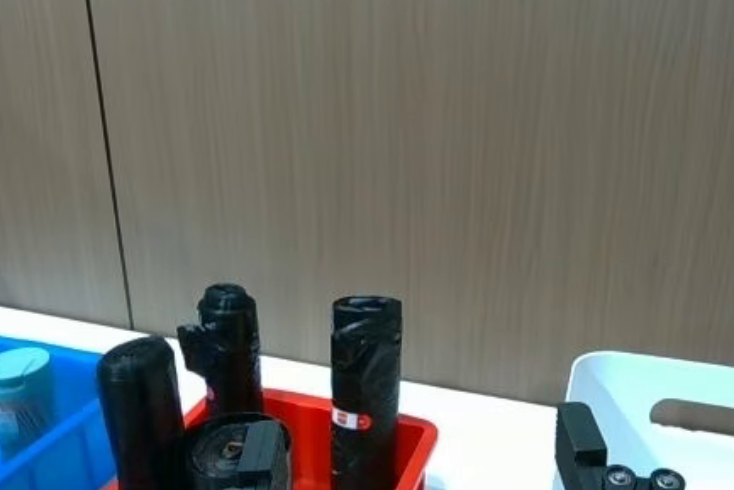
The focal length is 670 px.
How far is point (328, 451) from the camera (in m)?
0.490
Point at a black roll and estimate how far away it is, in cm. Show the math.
Position in the image: (365, 341)
Opposite edges: (333, 417), (395, 417)
Size in pixels = 395 − 333 = 62 px
Actual size ≈ 4.1 cm
Depth = focal length × actual size ÷ size in pixels = 670 × 4.1 ÷ 62 = 44.3 cm
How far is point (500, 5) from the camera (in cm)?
52.6
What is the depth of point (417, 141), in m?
0.581
